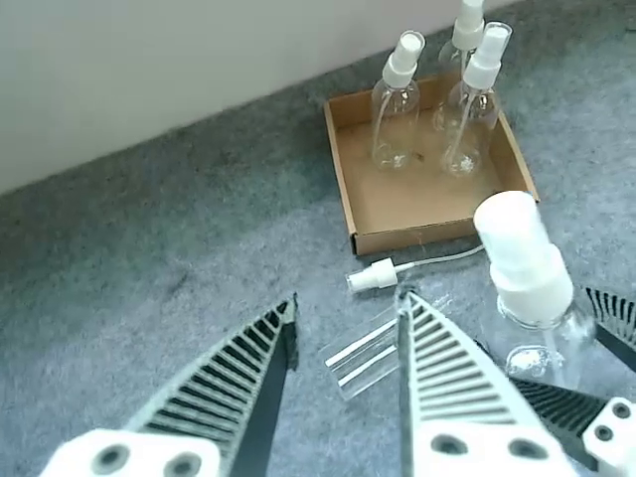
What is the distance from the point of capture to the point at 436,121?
44.0cm

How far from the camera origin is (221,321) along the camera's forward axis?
392 millimetres

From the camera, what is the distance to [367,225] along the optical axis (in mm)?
405

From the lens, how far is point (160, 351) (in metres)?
0.389

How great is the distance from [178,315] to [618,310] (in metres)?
0.331

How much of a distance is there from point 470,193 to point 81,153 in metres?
0.408

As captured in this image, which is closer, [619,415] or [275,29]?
[619,415]

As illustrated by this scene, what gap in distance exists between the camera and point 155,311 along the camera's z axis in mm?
406

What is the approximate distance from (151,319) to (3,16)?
0.273m

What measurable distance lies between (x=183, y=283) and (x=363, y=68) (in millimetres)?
296

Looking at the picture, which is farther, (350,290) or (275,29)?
(275,29)

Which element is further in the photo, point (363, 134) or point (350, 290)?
point (363, 134)

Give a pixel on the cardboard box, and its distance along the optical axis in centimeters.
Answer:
[397, 204], 40.9 centimeters

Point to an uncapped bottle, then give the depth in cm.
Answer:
[364,354], 36.1 cm

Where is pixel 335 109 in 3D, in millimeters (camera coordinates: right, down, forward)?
(18, -128, 442)

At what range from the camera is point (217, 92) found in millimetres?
489

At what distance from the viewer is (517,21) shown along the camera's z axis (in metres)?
0.480

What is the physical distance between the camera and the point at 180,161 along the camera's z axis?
18.66 inches

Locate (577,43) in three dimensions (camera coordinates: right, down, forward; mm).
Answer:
(264, -199, 455)
